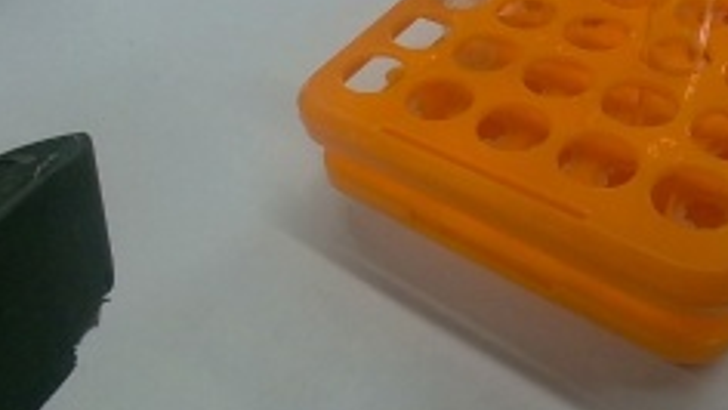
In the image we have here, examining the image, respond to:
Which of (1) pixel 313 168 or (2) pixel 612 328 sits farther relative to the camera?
(1) pixel 313 168

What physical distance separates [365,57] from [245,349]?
0.09 m

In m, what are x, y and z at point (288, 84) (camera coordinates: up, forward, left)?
(0.049, 0.269, 0.030)

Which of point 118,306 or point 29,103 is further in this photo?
point 29,103

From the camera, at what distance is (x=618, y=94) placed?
16.7 cm

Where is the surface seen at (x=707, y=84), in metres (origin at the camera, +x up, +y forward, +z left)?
(0.030, 0.161, -0.085)

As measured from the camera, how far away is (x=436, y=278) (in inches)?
7.73

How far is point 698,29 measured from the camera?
161 mm

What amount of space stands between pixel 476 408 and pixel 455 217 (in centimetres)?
4.8

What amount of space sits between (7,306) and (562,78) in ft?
0.48

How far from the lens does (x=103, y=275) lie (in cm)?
8.6

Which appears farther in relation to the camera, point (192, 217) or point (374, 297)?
point (192, 217)

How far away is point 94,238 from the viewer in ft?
0.28

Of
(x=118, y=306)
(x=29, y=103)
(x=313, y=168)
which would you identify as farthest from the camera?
(x=29, y=103)

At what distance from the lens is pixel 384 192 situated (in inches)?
7.46

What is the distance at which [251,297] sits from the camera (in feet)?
0.67

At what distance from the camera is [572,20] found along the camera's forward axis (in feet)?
0.61

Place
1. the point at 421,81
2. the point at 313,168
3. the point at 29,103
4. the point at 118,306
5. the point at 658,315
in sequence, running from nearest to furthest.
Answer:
the point at 658,315 < the point at 421,81 < the point at 118,306 < the point at 313,168 < the point at 29,103

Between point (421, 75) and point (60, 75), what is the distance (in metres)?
0.20

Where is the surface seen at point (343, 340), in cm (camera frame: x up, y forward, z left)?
(-3.7, 18.8, 0.5)

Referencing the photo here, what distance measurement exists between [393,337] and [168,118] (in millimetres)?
137

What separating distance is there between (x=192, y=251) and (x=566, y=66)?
0.13 m

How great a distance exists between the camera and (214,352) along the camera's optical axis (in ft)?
0.63
